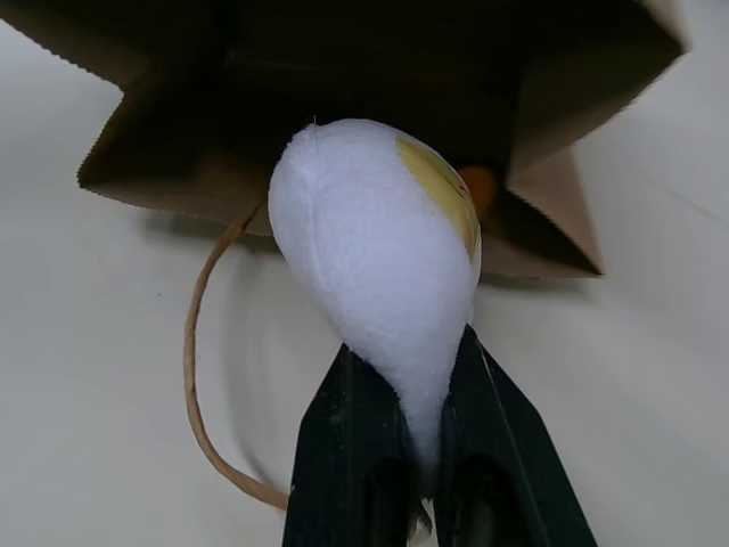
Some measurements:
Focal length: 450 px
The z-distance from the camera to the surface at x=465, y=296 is 0.073 meters.
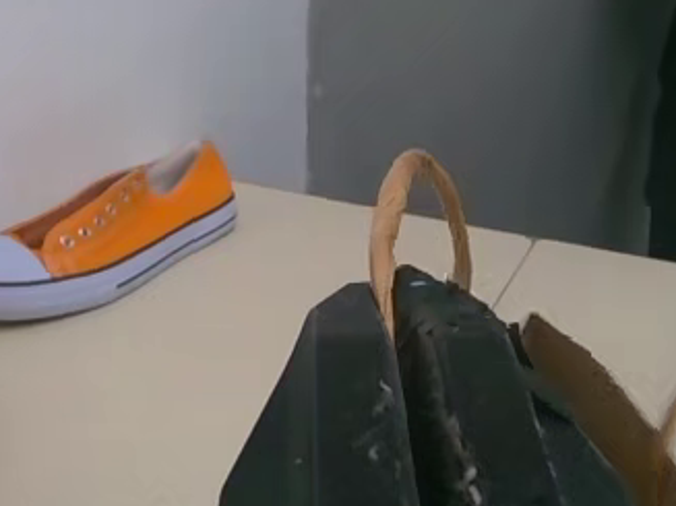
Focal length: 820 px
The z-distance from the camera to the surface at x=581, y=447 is 0.066 meters.
